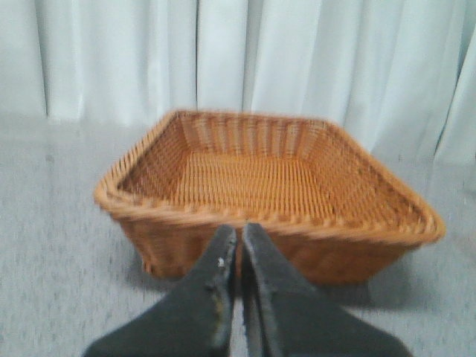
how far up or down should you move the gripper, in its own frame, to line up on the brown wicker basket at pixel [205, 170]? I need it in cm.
10.0 cm down
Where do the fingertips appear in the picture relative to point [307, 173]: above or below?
below
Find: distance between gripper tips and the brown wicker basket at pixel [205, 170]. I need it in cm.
35.4 cm
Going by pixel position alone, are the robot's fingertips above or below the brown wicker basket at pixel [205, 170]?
below
